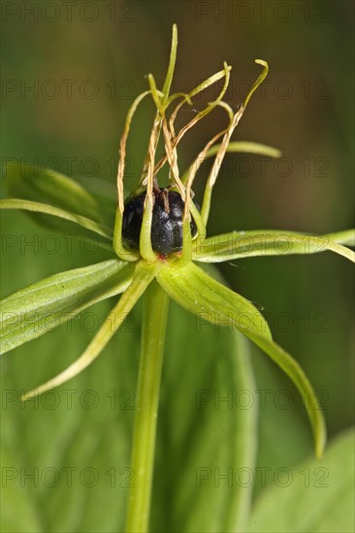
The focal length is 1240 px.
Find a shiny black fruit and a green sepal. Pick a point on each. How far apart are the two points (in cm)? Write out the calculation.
Shiny black fruit: at (159, 222), depth ≈ 16.8 cm
Green sepal: at (108, 326), depth ≈ 15.3 cm
Gap in the image plane ≈ 1.5 cm
Depth gap = 16.8 - 15.3 = 1.5 cm
Distance = √(gap in the image plane² + depth gap²) = √(1.5² + 1.5²) = 2.1 cm
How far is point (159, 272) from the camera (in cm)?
16.7
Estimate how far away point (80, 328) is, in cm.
21.6
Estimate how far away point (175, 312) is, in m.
0.214
